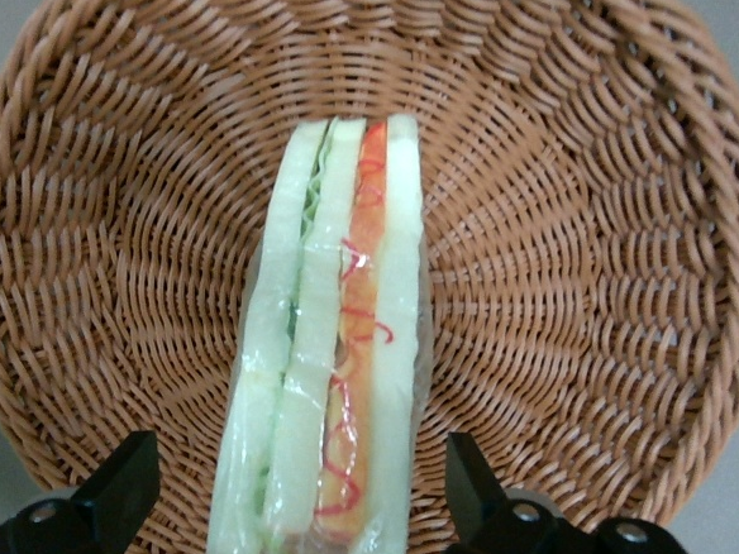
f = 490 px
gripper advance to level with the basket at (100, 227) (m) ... 0.067
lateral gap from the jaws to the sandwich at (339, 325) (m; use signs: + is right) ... 0.011
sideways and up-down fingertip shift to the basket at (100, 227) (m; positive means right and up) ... [-0.095, 0.067]
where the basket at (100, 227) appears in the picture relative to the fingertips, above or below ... above
